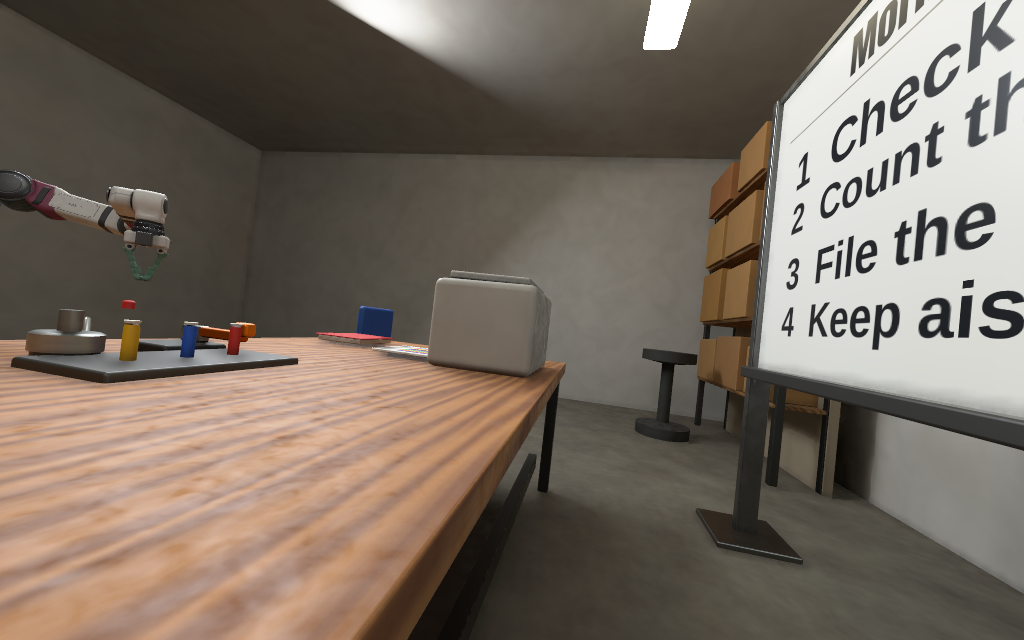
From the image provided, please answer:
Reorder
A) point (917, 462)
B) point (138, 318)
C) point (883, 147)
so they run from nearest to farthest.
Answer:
point (883, 147) → point (917, 462) → point (138, 318)

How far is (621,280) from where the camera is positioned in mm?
5171

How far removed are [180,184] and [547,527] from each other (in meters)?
6.61

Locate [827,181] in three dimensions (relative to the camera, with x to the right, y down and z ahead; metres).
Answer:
(1.232, -0.541, 1.460)

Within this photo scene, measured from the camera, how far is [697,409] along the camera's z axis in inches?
174.70

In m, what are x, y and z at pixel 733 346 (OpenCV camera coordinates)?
(2.039, 0.244, 3.441)

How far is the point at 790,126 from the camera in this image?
180.6 cm

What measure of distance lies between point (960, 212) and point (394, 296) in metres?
5.73

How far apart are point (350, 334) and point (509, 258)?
3.69 meters

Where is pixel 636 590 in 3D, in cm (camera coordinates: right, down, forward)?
(46.2, 100.4, 138.7)

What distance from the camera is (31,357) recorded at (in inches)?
28.28

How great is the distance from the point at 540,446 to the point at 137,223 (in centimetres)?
264.3

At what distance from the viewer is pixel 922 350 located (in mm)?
970

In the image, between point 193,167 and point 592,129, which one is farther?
point 193,167

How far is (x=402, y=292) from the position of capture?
19.065 ft

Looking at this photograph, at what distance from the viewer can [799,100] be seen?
1.75 m

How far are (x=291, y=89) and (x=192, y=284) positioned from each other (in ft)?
10.67

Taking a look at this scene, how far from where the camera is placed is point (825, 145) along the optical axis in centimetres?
149.9

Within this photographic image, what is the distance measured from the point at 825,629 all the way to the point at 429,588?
68.40 inches

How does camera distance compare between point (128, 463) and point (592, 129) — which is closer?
point (128, 463)

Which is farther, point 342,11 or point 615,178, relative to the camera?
point 615,178

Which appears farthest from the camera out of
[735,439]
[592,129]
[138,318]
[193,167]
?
[193,167]

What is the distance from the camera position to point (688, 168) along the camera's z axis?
199.08 inches
